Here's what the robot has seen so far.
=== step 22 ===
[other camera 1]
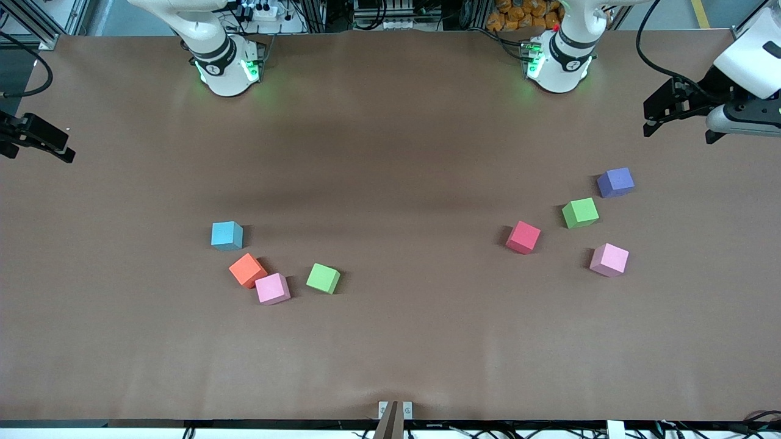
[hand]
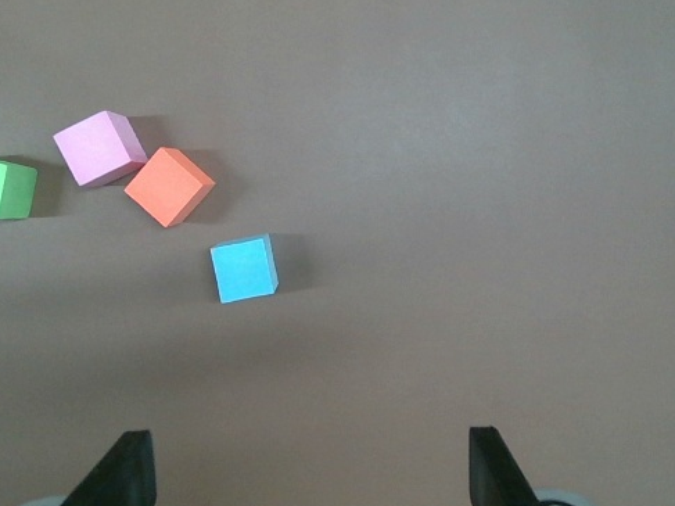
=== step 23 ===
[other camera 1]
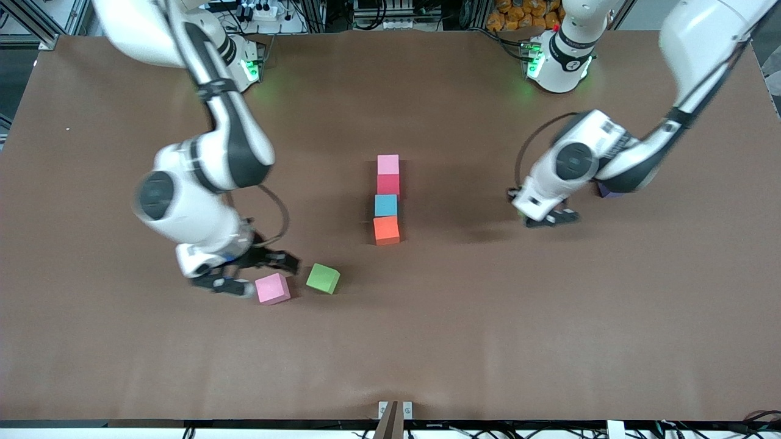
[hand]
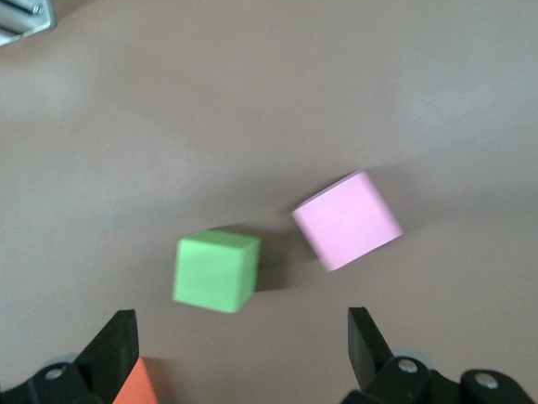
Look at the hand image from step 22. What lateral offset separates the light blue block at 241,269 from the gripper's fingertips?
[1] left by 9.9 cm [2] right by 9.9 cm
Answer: 1
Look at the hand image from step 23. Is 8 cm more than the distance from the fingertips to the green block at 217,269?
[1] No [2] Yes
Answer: 1
